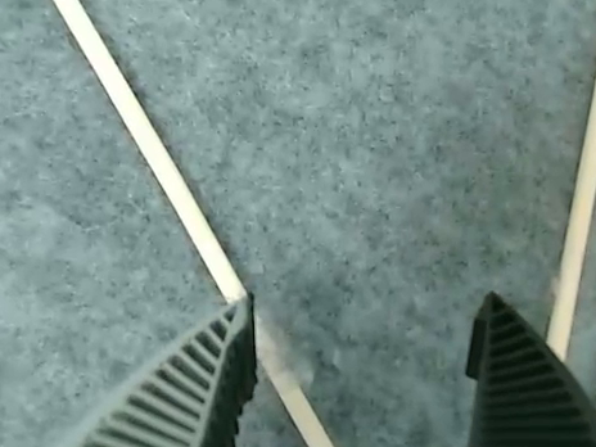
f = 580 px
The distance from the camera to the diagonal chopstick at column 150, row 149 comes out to 150 millimetres.
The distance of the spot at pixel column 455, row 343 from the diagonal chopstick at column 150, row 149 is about 96 millimetres.
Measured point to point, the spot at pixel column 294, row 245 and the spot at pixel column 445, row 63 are 68 millimetres apart.
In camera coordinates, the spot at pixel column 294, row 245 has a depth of 154 millimetres.
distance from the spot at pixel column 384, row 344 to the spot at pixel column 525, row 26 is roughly 102 millimetres
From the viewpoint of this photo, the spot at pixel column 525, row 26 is 170 millimetres away.
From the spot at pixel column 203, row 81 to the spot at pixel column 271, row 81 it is 18 millimetres.
